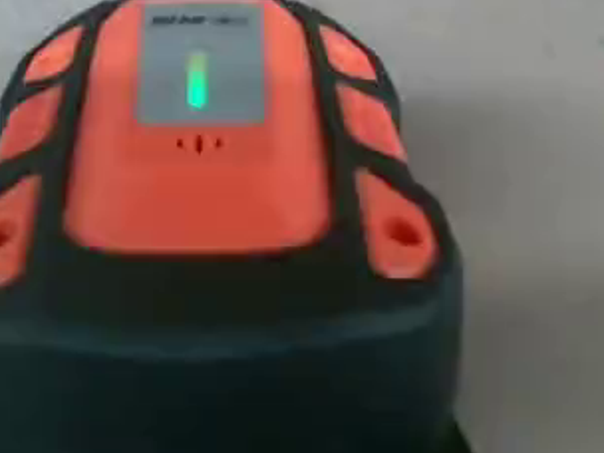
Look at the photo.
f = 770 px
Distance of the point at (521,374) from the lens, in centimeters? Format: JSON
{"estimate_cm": 19.1}

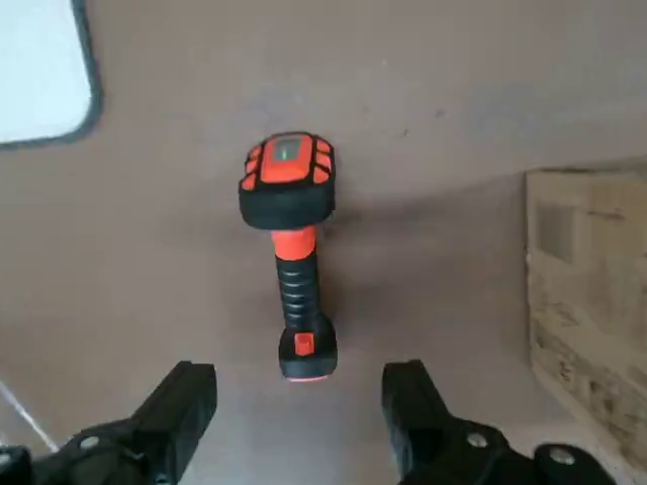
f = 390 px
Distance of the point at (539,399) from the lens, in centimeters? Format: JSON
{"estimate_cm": 39.1}

